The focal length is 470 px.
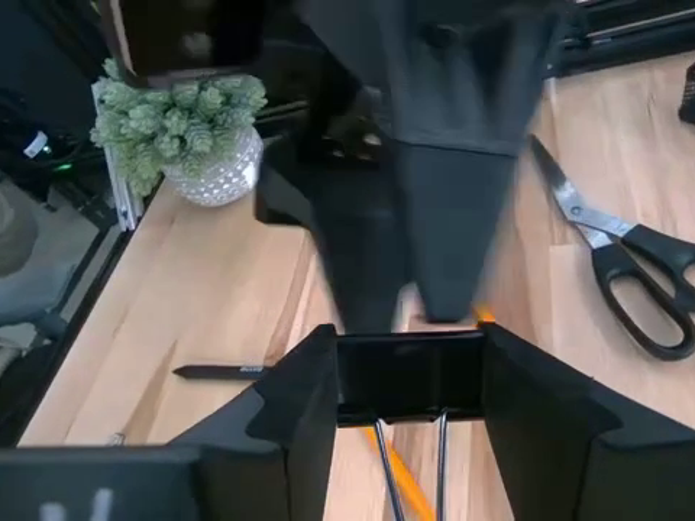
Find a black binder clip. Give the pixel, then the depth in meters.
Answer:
[409, 372], 0.100 meters

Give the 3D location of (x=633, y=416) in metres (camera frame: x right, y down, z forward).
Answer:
(0.039, 0.021, 0.062)

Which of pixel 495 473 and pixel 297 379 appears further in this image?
pixel 495 473

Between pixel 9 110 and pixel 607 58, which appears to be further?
pixel 9 110

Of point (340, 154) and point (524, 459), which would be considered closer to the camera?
point (524, 459)

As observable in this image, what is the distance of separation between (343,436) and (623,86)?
32.5cm

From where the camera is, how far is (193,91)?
1.209 feet

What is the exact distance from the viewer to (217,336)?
361mm

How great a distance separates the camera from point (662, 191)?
284 millimetres

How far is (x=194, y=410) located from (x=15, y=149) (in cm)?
49.9

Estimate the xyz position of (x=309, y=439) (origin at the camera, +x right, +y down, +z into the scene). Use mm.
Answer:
(-6, 27, 72)

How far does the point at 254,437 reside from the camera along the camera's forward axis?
0.193 feet

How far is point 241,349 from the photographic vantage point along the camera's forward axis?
13.56 inches

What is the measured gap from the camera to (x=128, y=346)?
39.4 centimetres

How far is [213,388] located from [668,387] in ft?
0.907

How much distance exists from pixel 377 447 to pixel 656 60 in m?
0.352

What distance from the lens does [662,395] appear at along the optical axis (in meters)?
0.221

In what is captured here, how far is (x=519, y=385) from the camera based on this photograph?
0.254 feet
